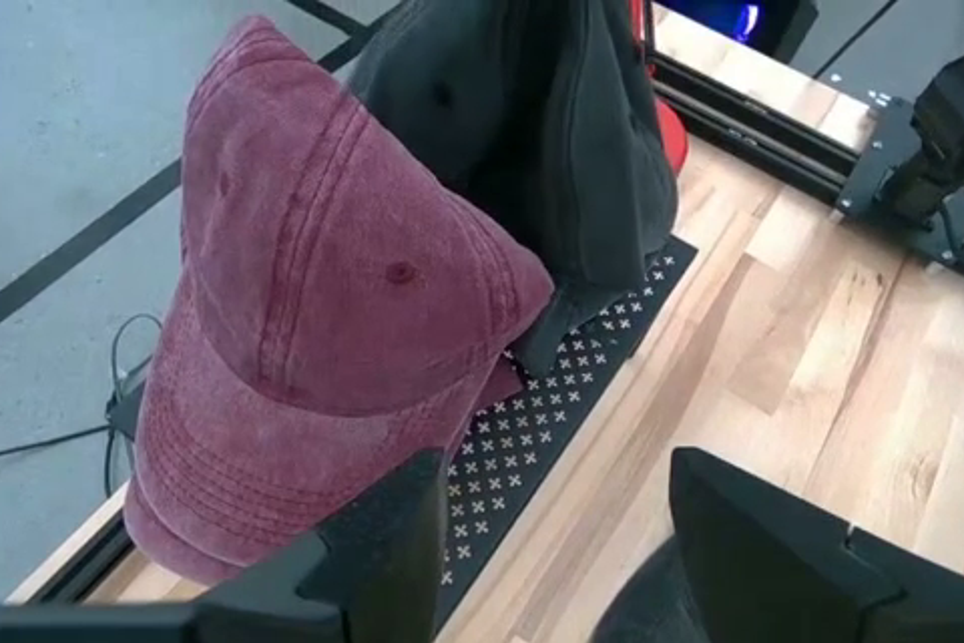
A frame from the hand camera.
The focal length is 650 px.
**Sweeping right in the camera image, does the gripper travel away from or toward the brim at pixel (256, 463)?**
Away from.

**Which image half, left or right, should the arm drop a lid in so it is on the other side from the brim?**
Right.

